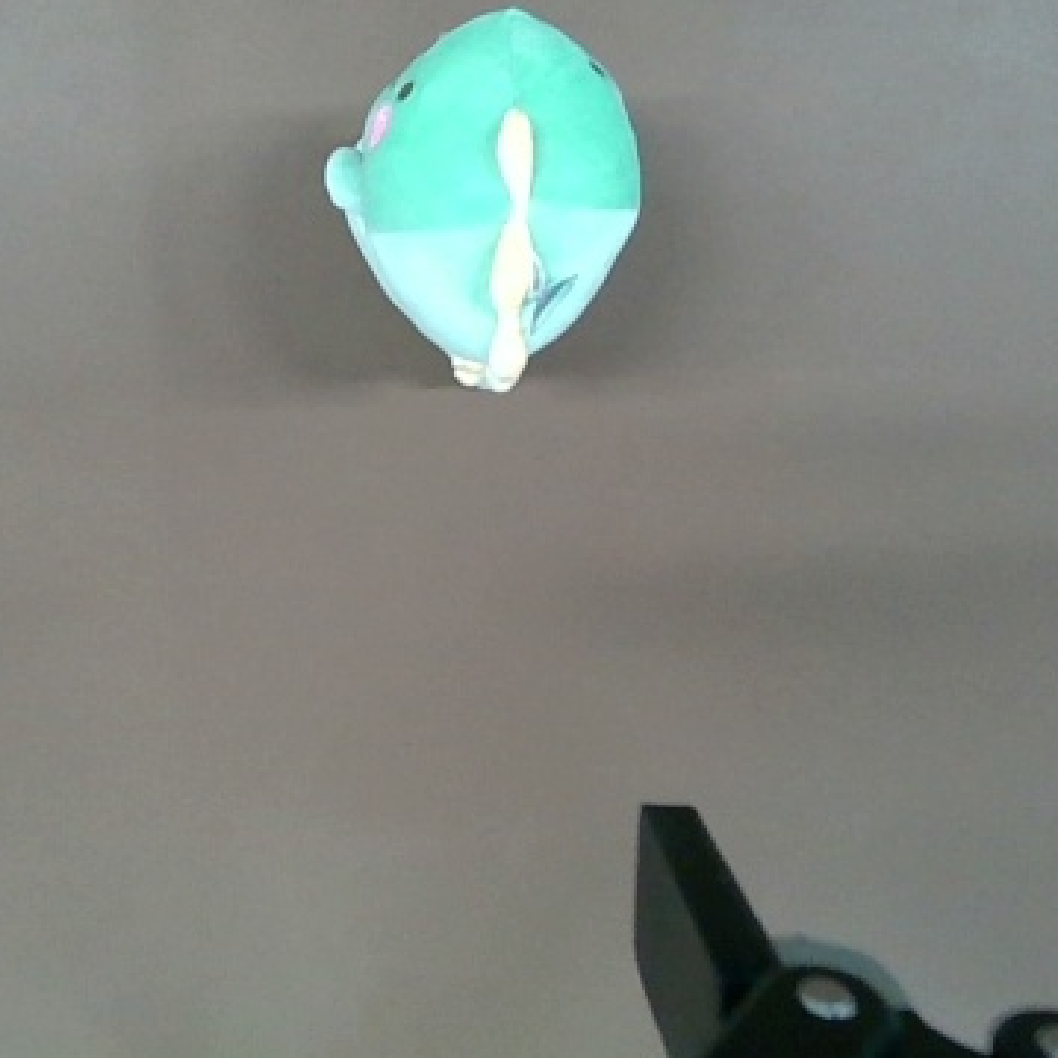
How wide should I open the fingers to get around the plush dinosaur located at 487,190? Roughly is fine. 11 centimetres.
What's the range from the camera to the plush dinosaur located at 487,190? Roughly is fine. 39 centimetres.
